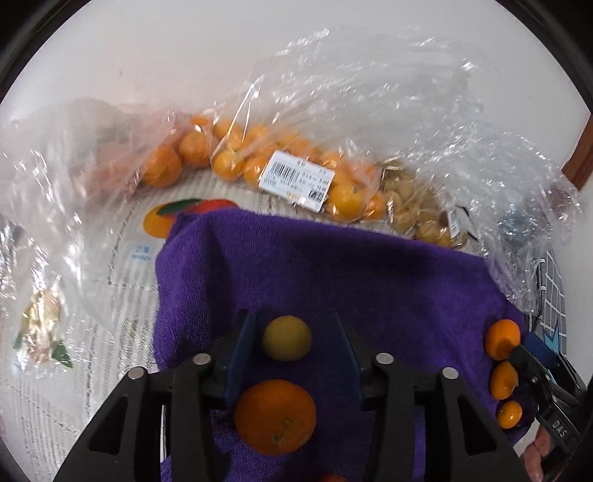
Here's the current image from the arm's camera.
- To check whether a tray fits between them, you run a ruler from the small yellow-green fruit located at 287,335 toward the large orange located at 161,169. Which way in the picture does it point, left or right?
- Left
- Splitting the image down the middle and listing items per half, on which half's list, right or left, does the purple cloth located at 423,303 appear?
- Right
- Poking the large orange located at 161,169 so it moves toward the image's vertical centre line: right or left side?
- Left
- Where would the purple cloth located at 423,303 land, bottom or top, once the image is given a quarter-turn clockwise?
- Bottom
- Suppose the image is rotated 180 degrees. Which of the large orange located at 161,169 or the small yellow-green fruit located at 287,335 would end up nearer the bottom edge?
- The large orange
